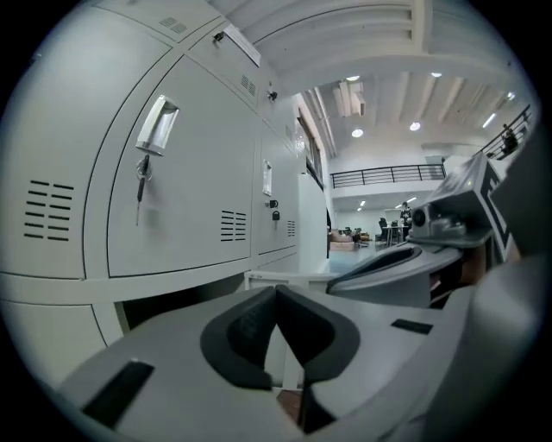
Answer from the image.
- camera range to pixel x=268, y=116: 39.4 centimetres.
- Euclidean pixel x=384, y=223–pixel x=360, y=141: 360.8 centimetres.
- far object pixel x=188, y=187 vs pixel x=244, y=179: Pixel x=244, y=179.
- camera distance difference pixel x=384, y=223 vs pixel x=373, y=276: 383.3 centimetres.
